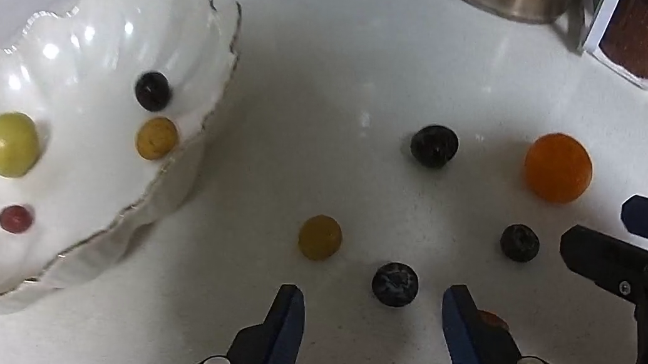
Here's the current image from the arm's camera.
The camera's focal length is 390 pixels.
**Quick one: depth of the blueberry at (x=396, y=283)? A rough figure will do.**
18 centimeters

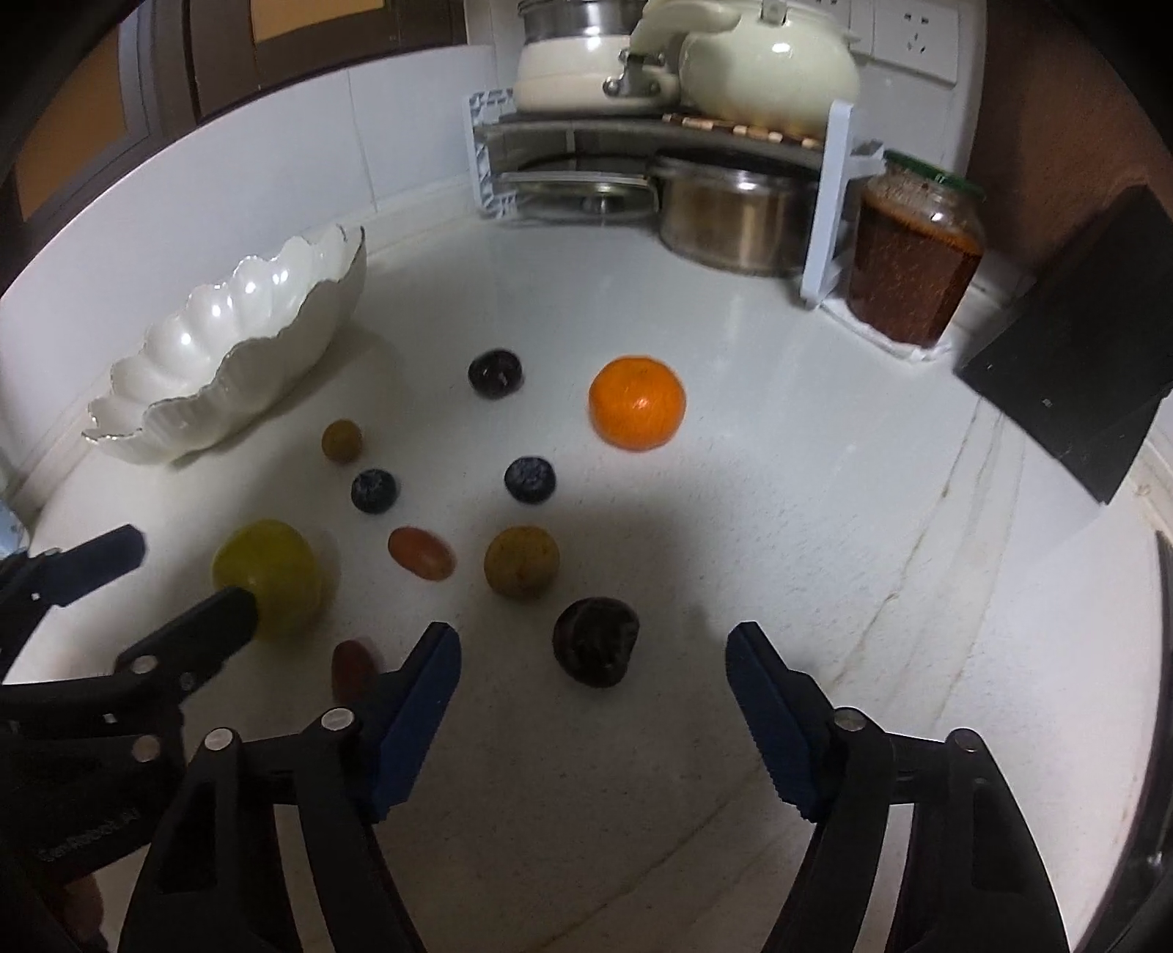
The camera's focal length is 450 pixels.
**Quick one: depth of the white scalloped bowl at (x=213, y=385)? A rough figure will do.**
18 centimeters

